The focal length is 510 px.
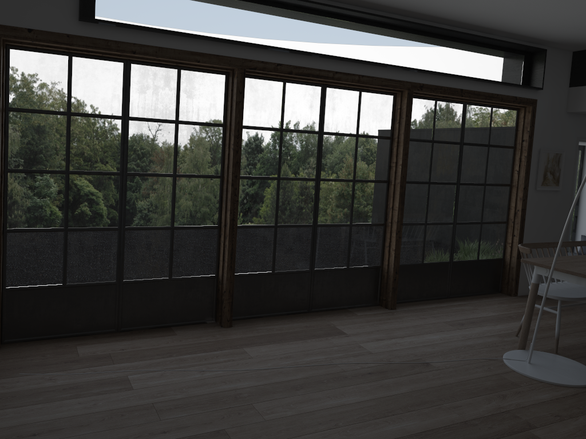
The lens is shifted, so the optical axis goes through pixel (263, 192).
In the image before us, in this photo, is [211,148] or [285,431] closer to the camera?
[285,431]

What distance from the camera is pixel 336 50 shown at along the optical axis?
463 centimetres

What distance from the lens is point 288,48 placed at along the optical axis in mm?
4417

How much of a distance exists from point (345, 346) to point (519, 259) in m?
2.94

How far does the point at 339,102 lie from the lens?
472 cm

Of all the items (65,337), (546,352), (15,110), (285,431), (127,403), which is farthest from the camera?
(546,352)

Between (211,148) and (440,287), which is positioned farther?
(440,287)

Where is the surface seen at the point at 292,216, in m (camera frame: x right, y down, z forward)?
(0.27, 0.22, 4.63)

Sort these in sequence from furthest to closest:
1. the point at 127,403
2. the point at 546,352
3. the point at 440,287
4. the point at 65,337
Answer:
1. the point at 440,287
2. the point at 546,352
3. the point at 65,337
4. the point at 127,403

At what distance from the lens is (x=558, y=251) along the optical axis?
373cm

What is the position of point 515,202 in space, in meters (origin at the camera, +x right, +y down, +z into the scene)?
(2.88, 0.11, 5.78)

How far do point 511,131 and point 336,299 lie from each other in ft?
9.30

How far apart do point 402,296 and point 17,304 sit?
3632 mm

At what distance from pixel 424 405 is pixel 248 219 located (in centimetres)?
205

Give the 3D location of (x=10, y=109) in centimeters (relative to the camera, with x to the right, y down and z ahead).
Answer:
(-178, -58, 356)

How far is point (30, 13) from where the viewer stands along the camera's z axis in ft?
11.3

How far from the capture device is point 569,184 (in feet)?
19.8

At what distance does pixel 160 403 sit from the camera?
2963mm

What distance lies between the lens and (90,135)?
12.5 ft

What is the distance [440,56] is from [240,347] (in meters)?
3.49

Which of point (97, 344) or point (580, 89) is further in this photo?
point (580, 89)

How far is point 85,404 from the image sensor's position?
2.91m

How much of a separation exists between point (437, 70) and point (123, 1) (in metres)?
3.15
